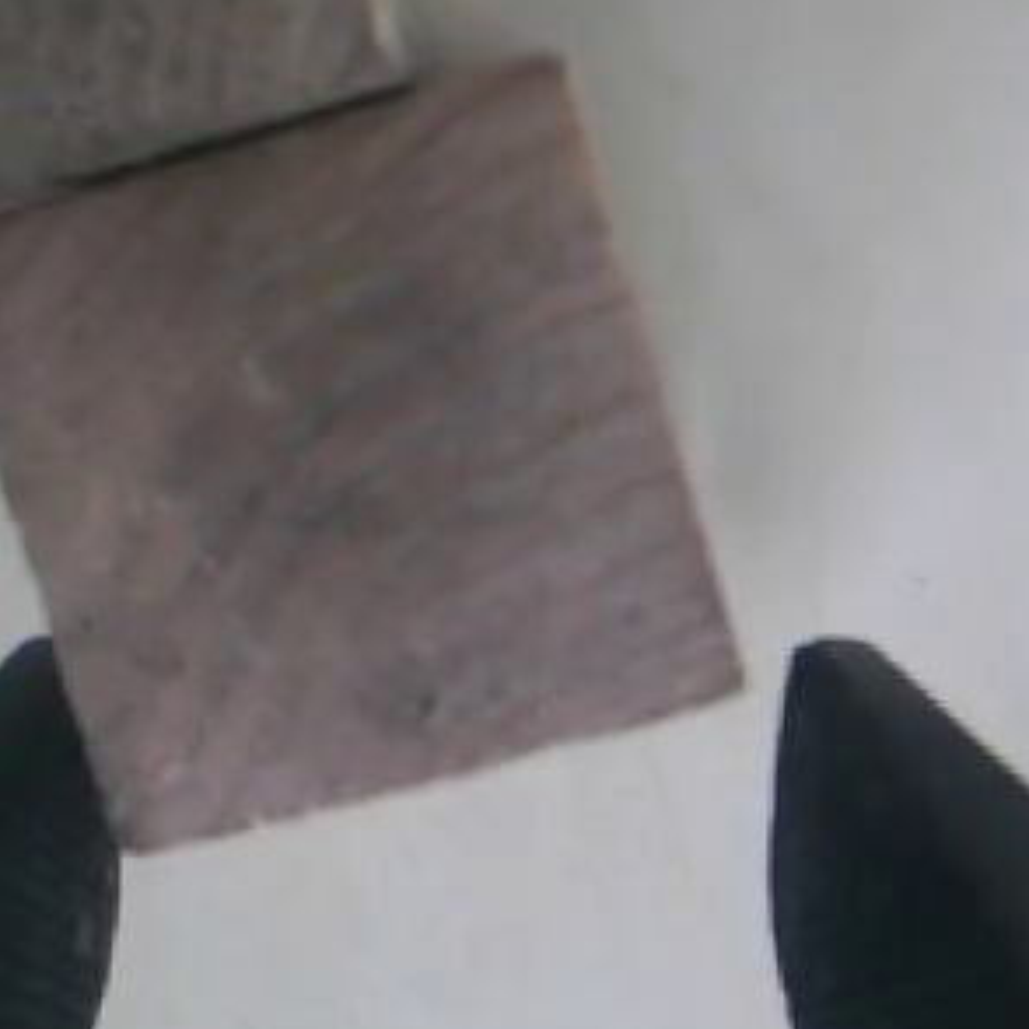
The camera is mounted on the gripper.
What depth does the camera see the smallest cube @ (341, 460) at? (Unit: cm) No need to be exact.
roughly 10 centimetres
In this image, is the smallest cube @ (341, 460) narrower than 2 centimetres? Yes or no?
no
